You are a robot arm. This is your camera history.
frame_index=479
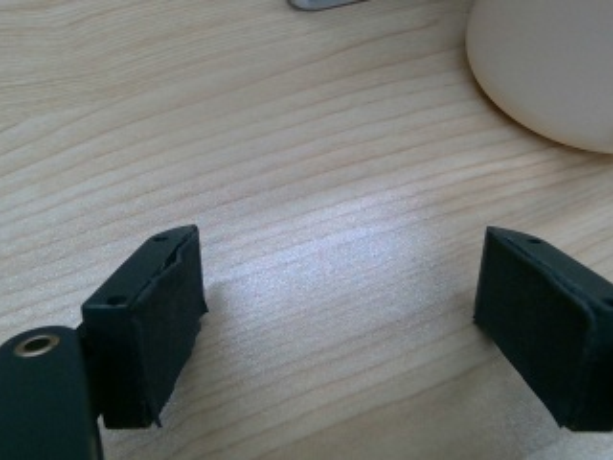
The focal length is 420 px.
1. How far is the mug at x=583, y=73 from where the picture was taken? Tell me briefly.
Estimated at 0.110 metres.
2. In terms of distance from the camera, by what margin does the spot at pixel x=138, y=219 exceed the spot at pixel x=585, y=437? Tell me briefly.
by 0.030 metres
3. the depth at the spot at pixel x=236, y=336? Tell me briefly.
0.102 metres, roughly.
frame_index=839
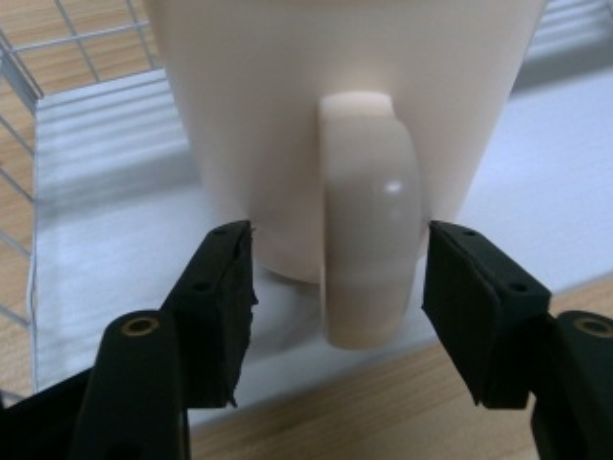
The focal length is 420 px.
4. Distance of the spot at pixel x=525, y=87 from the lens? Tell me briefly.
About 0.175 metres from the camera.
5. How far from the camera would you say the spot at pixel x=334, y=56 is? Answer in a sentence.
I'd say 0.082 metres.
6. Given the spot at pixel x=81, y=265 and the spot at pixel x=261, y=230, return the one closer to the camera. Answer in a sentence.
It looks like the spot at pixel x=261, y=230 is nearer.
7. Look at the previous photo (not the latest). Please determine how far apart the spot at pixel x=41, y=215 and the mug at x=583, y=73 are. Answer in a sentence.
I'd say 0.154 metres.
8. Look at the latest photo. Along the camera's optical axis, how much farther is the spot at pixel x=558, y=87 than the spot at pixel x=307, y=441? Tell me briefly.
By about 0.054 metres.
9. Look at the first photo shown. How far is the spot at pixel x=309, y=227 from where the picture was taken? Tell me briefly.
About 0.118 metres from the camera.
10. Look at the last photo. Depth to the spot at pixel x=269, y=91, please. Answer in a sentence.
I'd say 0.088 metres.
